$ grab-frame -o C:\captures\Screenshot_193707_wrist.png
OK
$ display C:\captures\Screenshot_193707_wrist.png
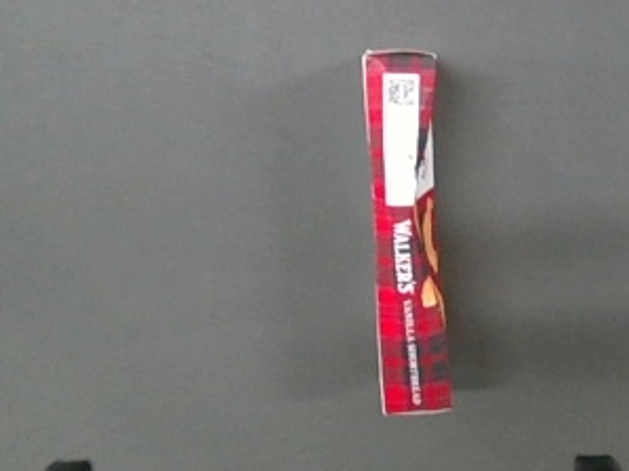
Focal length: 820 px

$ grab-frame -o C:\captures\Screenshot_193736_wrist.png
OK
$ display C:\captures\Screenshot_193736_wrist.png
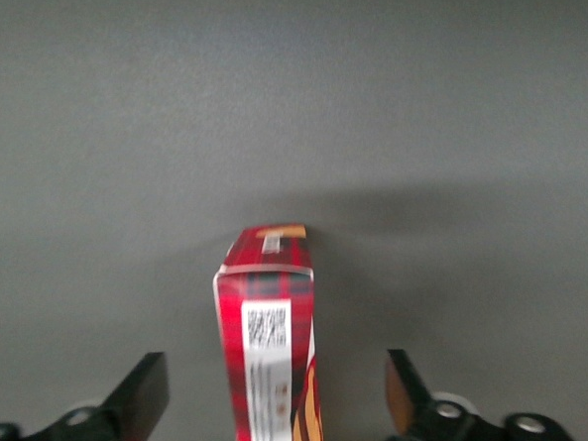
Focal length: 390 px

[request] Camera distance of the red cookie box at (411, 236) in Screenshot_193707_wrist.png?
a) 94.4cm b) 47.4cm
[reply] b) 47.4cm
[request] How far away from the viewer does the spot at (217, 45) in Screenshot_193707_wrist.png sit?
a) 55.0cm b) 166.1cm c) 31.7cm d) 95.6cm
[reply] a) 55.0cm
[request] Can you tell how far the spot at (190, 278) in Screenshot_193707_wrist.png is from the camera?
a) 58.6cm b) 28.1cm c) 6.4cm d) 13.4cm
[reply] a) 58.6cm
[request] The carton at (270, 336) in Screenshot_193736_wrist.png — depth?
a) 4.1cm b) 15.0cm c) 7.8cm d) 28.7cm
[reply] b) 15.0cm
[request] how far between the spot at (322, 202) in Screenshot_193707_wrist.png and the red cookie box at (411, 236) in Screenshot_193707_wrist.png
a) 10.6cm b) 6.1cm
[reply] a) 10.6cm
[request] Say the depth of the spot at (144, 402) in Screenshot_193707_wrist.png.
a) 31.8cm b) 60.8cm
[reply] b) 60.8cm
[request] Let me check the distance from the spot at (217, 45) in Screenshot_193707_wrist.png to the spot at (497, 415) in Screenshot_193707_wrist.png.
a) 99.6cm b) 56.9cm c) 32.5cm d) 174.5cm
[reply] c) 32.5cm
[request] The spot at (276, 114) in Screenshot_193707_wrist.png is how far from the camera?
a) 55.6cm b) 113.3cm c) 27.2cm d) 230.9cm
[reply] a) 55.6cm
